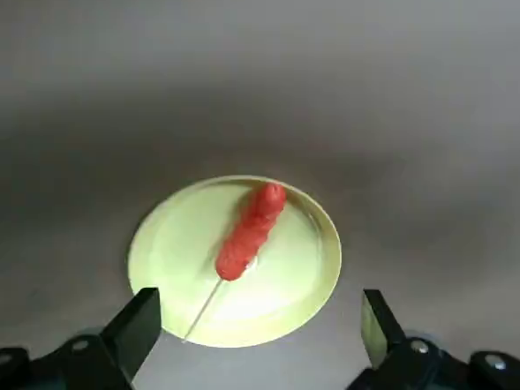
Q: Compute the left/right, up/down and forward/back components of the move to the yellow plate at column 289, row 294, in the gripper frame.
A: It's 1.3 centimeters to the right, 8.3 centimeters down and 17.5 centimeters forward in the gripper's frame.
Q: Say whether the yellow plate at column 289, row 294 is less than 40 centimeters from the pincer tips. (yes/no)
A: Yes
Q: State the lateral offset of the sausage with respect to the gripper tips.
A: Roughly 1.9 centimeters to the left for the sausage.
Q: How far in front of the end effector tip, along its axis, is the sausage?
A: Still 12.8 centimeters.
